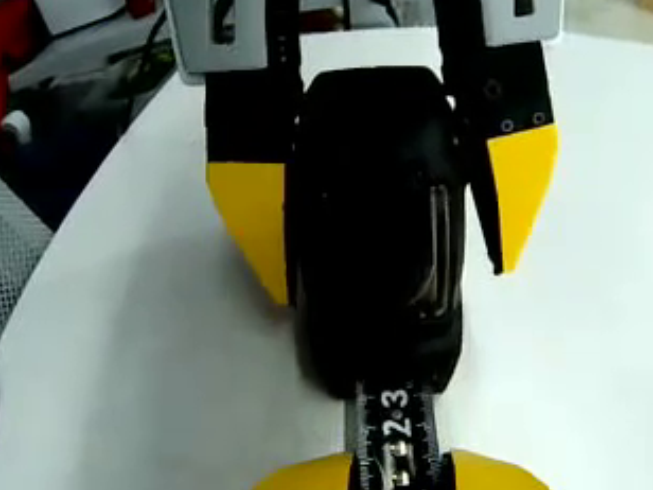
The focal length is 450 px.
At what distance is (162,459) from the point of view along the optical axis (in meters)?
0.141

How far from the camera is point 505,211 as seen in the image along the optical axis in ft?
0.388

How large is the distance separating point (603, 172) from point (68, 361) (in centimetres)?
28.6

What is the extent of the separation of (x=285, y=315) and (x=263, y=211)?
2.77 inches

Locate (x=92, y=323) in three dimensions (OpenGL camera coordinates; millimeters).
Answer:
(-113, -37, -192)

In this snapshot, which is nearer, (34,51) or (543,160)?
(543,160)

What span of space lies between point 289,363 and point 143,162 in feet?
0.651

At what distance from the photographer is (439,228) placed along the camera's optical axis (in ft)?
0.362

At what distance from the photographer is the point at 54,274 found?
8.74 inches

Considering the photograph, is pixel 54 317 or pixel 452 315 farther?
pixel 54 317

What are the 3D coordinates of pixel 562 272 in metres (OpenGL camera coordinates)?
(0.098, -0.012, -0.169)

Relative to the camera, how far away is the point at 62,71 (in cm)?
100.1

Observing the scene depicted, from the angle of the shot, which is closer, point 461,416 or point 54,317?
point 461,416

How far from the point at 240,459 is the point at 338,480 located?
0.205 ft

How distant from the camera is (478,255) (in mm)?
187

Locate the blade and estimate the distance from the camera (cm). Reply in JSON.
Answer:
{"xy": [397, 440], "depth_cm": 11.9}

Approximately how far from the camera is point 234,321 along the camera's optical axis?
0.598 ft

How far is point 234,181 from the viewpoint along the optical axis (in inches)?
4.67
